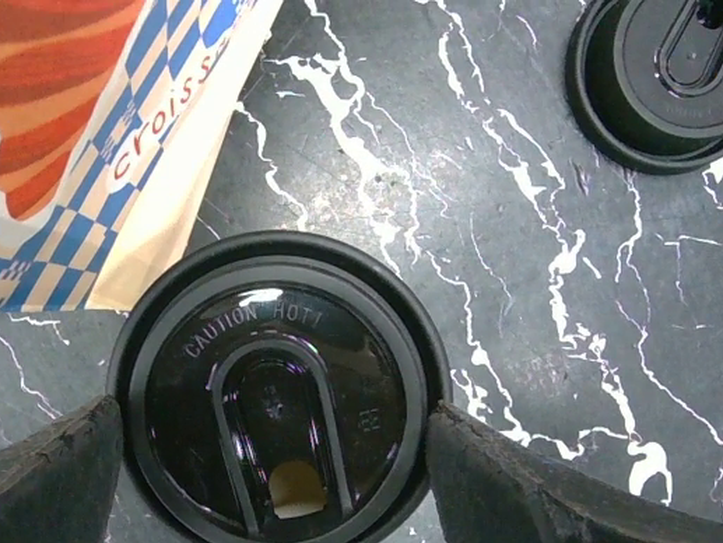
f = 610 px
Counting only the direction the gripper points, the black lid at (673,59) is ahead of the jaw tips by 166 mm.
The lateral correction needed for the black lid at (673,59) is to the right.
